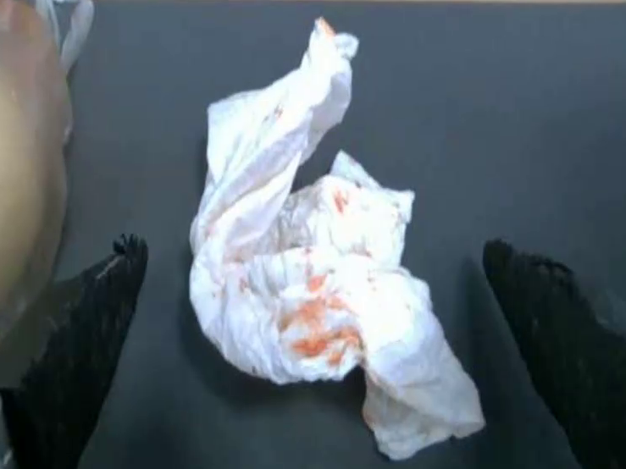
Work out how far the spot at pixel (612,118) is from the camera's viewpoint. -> 0.157 m
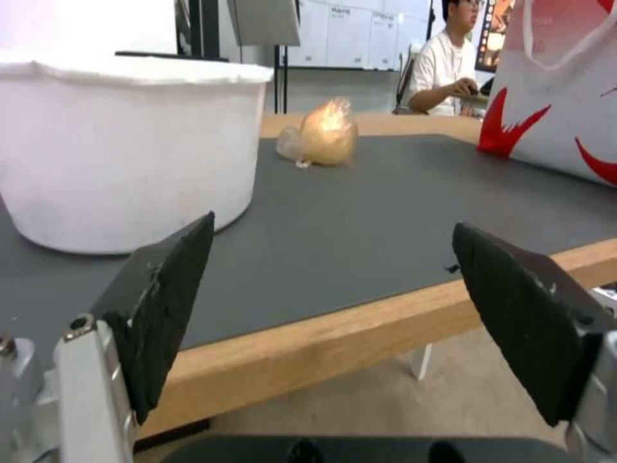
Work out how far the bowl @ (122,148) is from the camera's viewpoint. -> 0.182 m
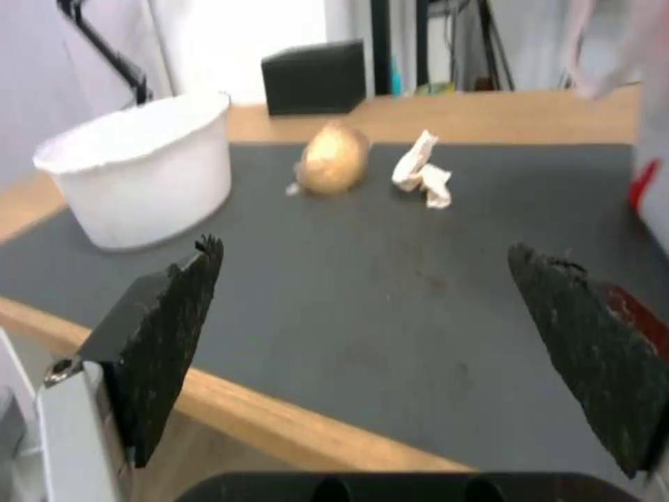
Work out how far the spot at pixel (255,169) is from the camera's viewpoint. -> 0.535 m
